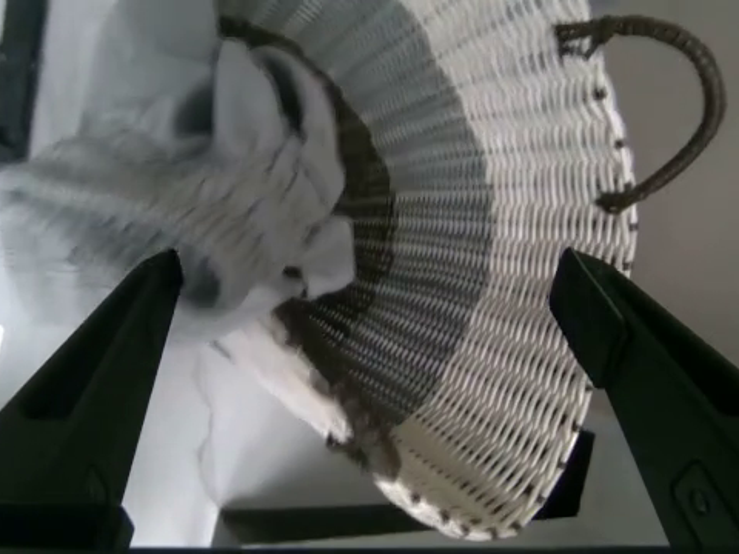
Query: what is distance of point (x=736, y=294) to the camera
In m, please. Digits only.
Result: 0.798
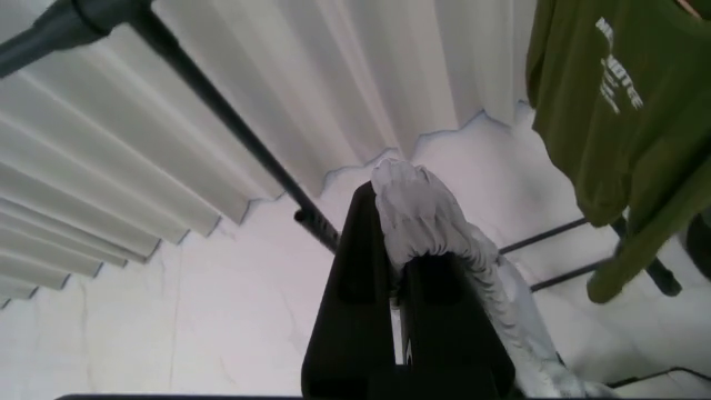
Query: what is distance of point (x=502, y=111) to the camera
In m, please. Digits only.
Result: 1.371
